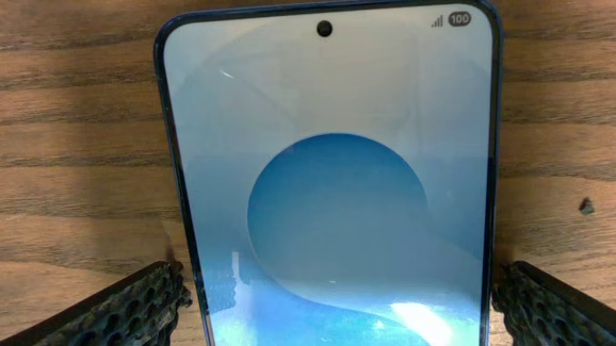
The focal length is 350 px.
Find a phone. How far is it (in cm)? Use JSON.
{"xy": [329, 97], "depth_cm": 7.7}
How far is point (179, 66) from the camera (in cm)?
7.5
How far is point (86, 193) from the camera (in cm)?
8.9
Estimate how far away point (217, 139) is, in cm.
7.9
